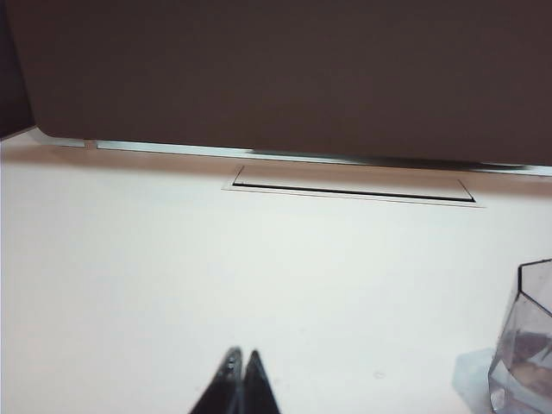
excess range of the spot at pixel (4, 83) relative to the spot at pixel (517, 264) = 367 mm
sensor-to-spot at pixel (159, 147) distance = 769 mm
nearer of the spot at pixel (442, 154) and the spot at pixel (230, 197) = The spot at pixel (230, 197)
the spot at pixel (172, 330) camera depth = 339 mm
